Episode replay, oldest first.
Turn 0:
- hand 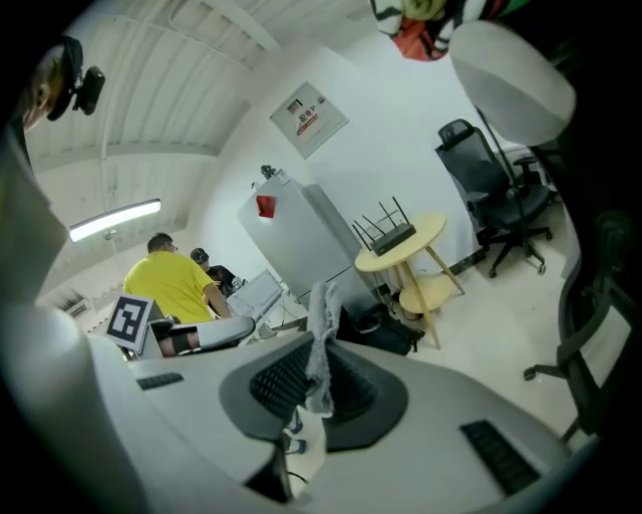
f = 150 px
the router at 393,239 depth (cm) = 76
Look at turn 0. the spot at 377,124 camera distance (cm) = 92
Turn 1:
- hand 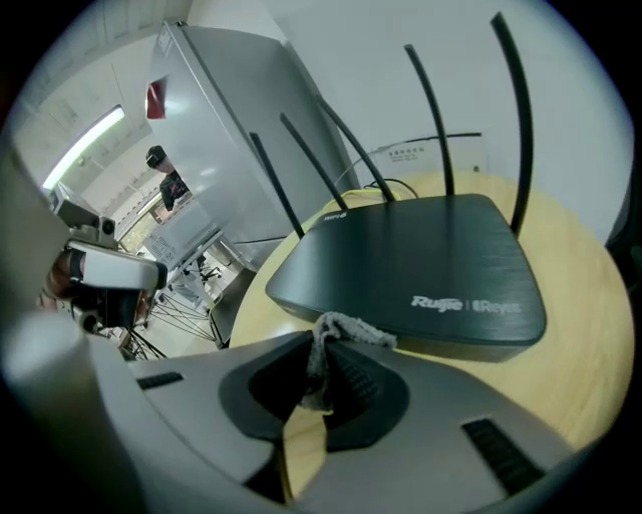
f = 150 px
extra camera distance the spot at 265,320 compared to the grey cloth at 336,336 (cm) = 10
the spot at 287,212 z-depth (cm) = 23
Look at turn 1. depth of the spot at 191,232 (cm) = 71
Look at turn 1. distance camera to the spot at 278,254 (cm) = 34
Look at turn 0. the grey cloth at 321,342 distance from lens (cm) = 10
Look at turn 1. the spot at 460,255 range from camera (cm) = 9
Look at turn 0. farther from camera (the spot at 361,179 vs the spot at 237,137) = spot at 237,137
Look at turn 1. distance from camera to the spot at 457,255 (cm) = 10
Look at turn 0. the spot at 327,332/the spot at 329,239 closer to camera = spot at 327,332
